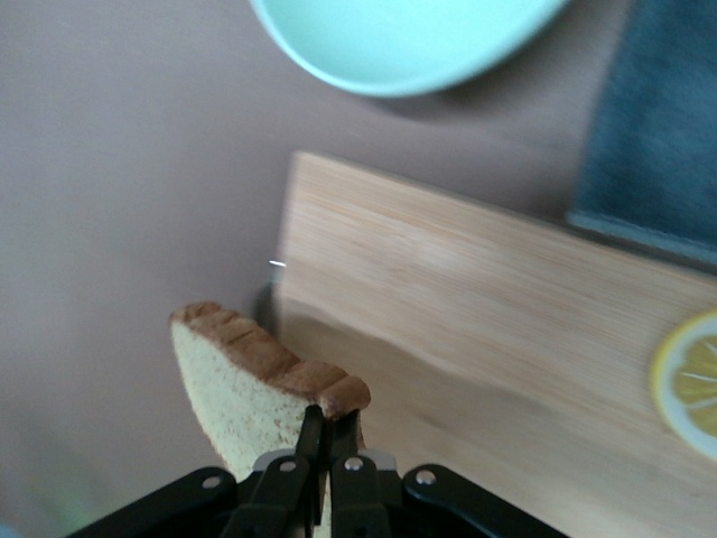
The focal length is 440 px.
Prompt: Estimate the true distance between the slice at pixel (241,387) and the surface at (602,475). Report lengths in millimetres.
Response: 153 millimetres.

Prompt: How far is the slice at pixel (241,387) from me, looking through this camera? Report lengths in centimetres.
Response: 17.9 centimetres.

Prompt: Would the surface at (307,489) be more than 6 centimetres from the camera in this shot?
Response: Yes.

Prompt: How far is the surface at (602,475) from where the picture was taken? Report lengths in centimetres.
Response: 17.6 centimetres.

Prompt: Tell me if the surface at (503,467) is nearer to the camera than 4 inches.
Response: No.

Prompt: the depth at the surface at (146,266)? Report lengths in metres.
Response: 0.331 metres.

